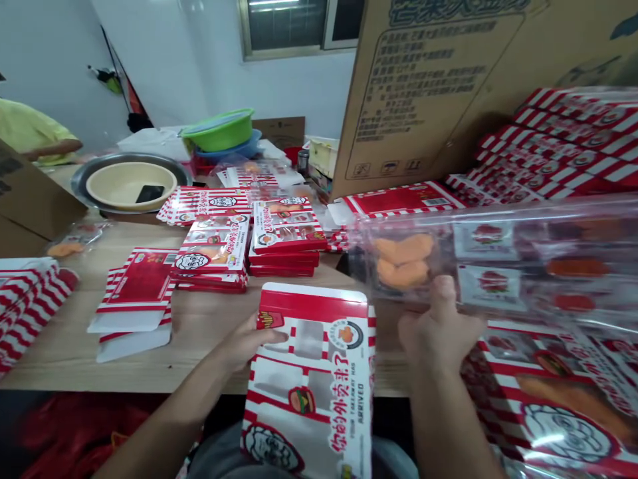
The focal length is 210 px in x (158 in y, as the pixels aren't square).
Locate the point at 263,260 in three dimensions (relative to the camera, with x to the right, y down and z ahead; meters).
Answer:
(-0.105, 0.054, 0.385)

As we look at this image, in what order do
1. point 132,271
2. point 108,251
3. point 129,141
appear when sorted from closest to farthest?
point 132,271 → point 108,251 → point 129,141

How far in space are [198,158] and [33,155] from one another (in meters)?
0.791

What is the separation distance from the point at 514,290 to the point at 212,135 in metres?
0.848

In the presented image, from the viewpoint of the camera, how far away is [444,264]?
0.281 metres

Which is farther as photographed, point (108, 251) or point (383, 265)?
point (108, 251)

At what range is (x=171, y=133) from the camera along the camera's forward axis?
0.765 meters

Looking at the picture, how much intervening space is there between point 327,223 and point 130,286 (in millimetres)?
455

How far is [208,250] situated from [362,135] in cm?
41.0

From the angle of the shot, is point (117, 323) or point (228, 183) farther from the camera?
point (228, 183)

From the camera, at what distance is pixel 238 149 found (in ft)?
2.494

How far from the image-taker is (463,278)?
9.82 inches

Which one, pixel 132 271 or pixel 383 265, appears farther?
pixel 132 271

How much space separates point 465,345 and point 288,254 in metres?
0.249

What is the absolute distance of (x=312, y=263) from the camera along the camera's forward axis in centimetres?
40.9

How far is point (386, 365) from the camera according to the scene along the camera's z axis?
1.149 feet

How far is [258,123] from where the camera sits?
1669mm

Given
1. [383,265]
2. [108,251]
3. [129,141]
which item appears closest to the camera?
[383,265]

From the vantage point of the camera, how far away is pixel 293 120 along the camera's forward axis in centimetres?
169.1

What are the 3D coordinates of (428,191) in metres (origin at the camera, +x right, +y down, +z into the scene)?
(0.221, -0.134, 0.520)

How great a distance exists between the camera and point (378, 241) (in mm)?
287

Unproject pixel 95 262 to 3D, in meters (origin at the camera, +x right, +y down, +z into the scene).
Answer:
(-0.616, 0.088, 0.446)

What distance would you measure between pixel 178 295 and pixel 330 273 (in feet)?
1.114
